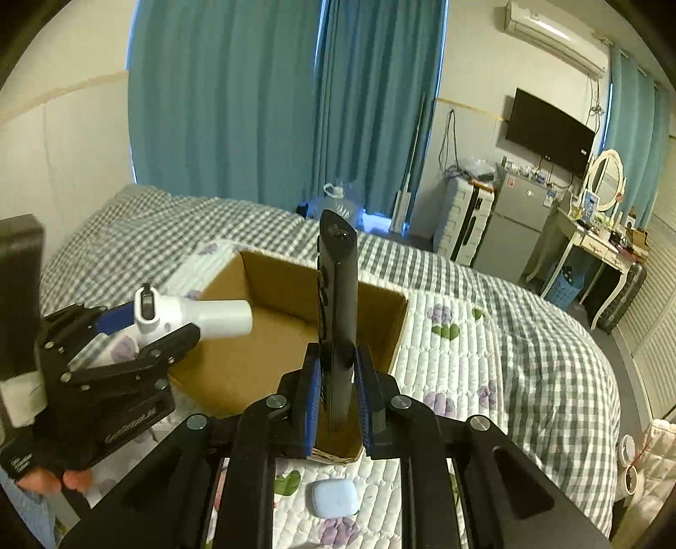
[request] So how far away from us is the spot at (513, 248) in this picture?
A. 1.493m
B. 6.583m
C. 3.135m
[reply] A
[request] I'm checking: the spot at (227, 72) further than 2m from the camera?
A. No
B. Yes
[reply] A
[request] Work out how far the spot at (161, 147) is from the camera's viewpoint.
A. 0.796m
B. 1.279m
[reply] A
